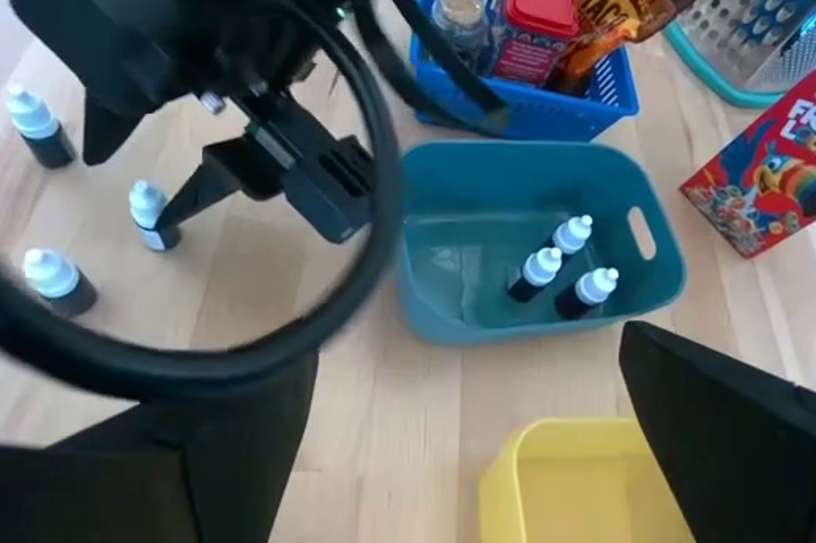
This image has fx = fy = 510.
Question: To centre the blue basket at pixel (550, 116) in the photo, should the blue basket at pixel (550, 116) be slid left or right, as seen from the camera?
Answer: Left

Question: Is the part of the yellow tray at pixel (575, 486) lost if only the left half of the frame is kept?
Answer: Yes

